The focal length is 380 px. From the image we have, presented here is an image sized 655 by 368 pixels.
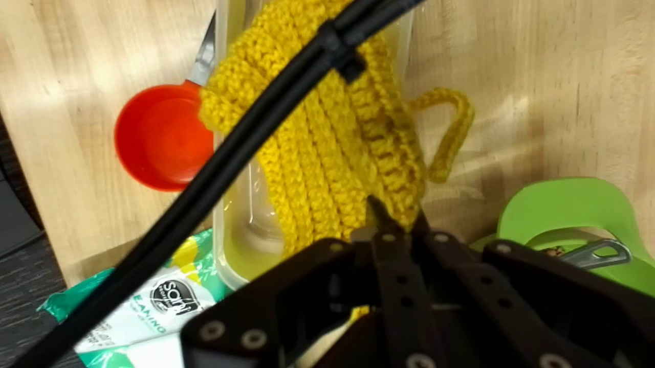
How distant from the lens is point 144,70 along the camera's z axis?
28.4 centimetres

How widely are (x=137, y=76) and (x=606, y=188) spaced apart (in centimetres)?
33.5

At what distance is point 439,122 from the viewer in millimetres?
302

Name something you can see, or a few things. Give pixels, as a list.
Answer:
- yellow cloth (322, 168)

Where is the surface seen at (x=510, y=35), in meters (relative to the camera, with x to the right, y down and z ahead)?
(0.139, -0.115, 0.287)

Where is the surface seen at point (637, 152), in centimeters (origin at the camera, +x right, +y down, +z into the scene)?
(26.1, -2.7, 31.8)

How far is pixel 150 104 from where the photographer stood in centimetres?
26.8

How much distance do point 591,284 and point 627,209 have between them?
0.596 feet

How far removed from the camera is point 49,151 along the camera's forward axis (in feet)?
0.980

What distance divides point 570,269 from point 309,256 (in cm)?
7.7

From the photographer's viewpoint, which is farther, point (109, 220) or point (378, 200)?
point (109, 220)

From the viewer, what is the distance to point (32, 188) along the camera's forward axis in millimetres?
307

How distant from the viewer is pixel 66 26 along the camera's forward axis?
0.274 meters

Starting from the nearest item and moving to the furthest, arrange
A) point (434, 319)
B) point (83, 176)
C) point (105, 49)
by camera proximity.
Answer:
point (434, 319)
point (105, 49)
point (83, 176)

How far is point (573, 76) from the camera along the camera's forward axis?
29.7 centimetres

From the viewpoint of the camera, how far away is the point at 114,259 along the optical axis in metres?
0.324

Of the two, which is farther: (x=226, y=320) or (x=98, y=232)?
(x=98, y=232)

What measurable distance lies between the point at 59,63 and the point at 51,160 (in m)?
0.077
